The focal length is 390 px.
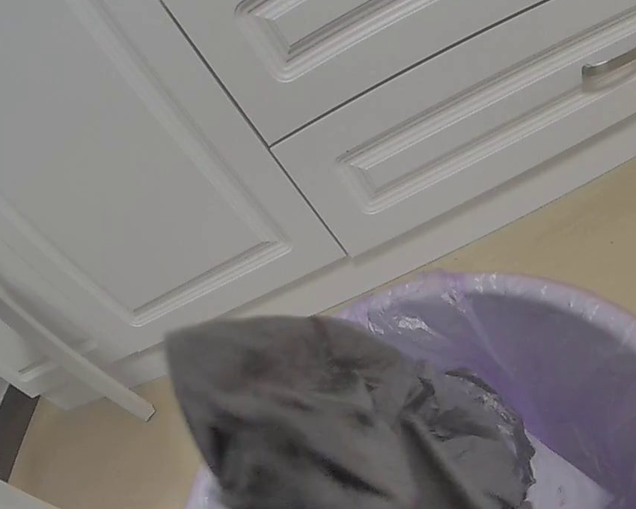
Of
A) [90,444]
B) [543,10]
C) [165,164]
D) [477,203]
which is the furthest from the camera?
[90,444]

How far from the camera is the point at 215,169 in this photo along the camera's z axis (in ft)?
1.356

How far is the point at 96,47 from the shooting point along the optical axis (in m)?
0.320

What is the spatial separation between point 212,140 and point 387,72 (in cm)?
19.3

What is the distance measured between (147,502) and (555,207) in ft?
2.329

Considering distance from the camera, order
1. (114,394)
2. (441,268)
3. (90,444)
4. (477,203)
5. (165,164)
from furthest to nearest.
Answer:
(90,444) → (114,394) → (441,268) → (477,203) → (165,164)

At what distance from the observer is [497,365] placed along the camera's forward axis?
0.177 metres

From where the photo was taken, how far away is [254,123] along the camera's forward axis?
1.245 ft

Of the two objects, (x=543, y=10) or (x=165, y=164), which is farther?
(x=165, y=164)

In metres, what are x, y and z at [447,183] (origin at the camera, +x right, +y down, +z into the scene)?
(0.151, -0.082, 0.431)

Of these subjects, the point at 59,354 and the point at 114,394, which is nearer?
the point at 59,354

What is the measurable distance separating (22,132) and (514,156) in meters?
0.570

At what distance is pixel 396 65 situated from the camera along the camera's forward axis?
34.2 cm

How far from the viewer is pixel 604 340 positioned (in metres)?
0.129

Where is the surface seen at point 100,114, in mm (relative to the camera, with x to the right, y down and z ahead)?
(-231, -141, 364)

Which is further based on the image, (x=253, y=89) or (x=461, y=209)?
(x=461, y=209)

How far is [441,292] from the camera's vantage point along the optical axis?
18.2 centimetres

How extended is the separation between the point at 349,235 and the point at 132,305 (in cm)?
33.9

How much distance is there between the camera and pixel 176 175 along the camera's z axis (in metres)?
0.416

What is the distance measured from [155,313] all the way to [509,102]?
0.551 metres

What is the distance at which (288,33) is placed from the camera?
322 mm

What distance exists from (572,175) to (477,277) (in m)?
0.381

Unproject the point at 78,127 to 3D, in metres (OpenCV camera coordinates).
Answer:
(-0.263, -0.130, 0.372)
